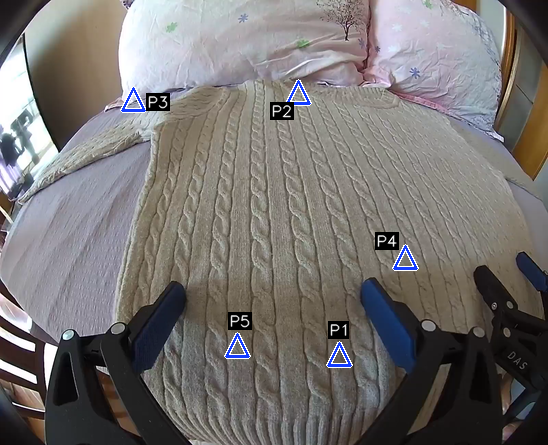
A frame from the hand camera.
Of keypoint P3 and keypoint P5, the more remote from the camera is keypoint P3.
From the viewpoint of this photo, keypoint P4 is 115 mm away.
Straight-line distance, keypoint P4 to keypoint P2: 271 mm.
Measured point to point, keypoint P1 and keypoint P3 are 520 mm apart.
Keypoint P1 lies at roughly 85 mm from the camera.
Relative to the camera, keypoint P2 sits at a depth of 269 mm.
